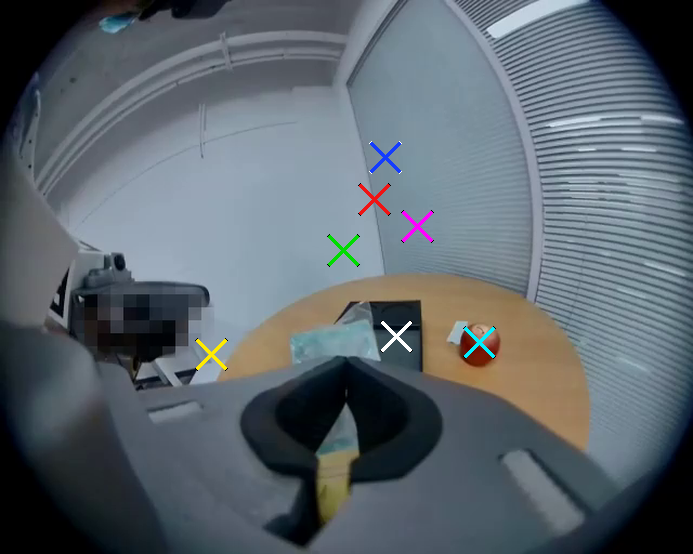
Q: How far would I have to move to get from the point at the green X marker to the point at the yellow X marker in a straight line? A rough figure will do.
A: ~151cm
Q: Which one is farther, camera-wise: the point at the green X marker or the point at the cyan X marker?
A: the point at the green X marker
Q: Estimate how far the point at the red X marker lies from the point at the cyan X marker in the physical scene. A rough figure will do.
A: ~127cm
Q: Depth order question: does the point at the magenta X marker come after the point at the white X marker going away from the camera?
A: yes
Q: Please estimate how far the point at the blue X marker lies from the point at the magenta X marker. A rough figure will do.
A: ~55cm
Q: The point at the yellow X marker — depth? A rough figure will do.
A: ~114cm
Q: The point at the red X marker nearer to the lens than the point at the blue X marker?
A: no
